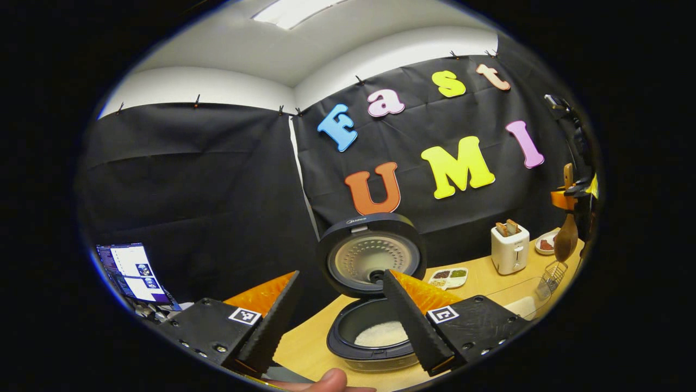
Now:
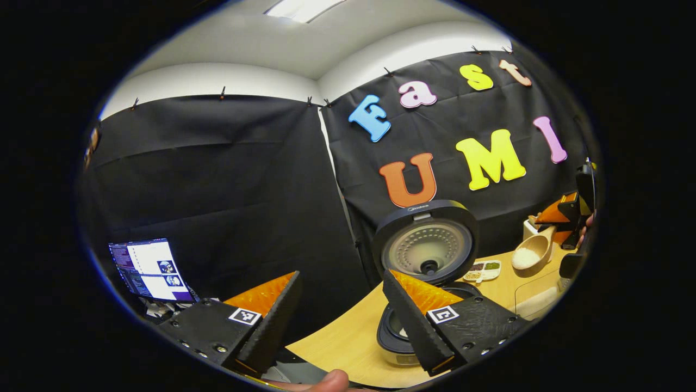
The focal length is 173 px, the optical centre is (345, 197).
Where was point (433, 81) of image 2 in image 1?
[403, 89]
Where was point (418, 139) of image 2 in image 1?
[384, 148]
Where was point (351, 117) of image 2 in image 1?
[320, 127]
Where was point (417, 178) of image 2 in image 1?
[382, 188]
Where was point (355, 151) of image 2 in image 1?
[322, 161]
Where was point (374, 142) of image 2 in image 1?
[340, 152]
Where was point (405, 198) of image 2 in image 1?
[370, 208]
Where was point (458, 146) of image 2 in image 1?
[423, 154]
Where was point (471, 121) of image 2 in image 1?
[439, 128]
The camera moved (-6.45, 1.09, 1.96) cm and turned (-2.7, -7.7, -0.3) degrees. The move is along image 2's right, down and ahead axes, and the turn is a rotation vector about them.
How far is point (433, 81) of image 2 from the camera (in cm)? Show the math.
In image 1: (403, 89)
Lens distortion: too large to triangulate
Estimated depth ≈ 72.9 cm
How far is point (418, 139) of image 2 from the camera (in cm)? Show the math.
In image 1: (384, 148)
Lens distortion: too large to triangulate
Estimated depth ≈ 83.5 cm
